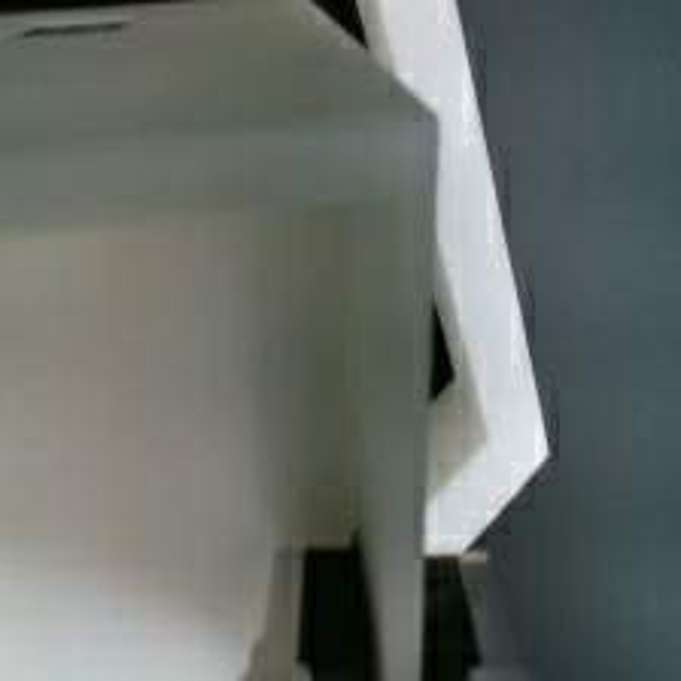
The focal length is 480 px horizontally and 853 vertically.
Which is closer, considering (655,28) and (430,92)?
(430,92)

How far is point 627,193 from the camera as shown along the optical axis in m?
0.20

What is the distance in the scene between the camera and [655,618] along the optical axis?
265 millimetres

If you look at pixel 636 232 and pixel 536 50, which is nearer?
pixel 536 50

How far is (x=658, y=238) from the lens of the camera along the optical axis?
208mm

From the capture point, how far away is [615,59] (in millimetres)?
185

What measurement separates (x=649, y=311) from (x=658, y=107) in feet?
0.17

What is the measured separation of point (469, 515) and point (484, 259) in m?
0.06

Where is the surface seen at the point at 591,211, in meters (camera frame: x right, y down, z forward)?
(0.101, -0.029, 0.198)

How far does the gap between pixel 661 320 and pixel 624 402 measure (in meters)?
0.03

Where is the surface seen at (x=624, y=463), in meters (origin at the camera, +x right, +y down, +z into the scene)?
(0.135, 0.035, 0.233)

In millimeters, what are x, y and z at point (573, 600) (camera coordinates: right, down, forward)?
(117, 77, 247)

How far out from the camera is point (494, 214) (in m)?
0.16

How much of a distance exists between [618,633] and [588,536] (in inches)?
1.92

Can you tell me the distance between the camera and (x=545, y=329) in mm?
206

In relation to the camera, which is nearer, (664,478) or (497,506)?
(497,506)

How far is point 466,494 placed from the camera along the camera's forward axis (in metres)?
0.18

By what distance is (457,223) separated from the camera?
0.524 feet

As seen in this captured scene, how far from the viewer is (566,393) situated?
0.22 metres

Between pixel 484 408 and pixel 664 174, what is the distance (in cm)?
10.1

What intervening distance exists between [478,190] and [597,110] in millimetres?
67

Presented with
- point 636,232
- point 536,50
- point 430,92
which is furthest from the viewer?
point 636,232

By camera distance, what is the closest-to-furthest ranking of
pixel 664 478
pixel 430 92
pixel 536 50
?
pixel 430 92, pixel 536 50, pixel 664 478
